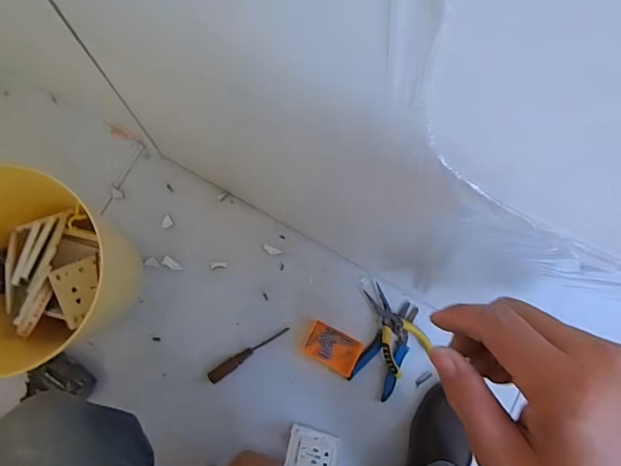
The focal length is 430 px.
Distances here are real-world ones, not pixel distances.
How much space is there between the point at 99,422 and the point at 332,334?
0.389 metres

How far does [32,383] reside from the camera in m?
0.640

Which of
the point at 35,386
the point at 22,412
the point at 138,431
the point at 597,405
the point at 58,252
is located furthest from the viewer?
the point at 35,386

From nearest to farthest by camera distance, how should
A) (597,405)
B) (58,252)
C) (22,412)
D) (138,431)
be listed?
(597,405)
(22,412)
(138,431)
(58,252)

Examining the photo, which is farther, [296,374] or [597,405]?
[296,374]

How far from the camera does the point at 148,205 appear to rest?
73.2 centimetres

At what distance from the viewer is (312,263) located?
0.754 m

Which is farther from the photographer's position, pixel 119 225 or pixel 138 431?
pixel 119 225

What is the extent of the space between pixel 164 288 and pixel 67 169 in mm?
304

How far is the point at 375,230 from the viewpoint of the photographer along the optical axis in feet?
2.466

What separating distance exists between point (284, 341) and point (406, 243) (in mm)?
269

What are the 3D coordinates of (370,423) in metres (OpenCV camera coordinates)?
(0.099, 0.315, 0.715)

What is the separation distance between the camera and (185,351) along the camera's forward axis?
2.339 feet

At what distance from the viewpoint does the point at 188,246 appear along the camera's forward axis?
2.408 ft

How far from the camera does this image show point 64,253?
564 mm

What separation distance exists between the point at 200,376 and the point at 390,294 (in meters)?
0.352

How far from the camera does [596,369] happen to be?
0.197 m

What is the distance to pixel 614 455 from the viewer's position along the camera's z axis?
0.627 ft

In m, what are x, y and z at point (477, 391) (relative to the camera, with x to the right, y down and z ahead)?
(0.084, 0.080, 0.221)

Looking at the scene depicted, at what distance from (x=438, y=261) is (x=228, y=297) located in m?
0.371

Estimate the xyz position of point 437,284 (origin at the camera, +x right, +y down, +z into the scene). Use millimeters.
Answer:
(225, 91, 774)

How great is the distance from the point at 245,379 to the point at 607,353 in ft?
1.919
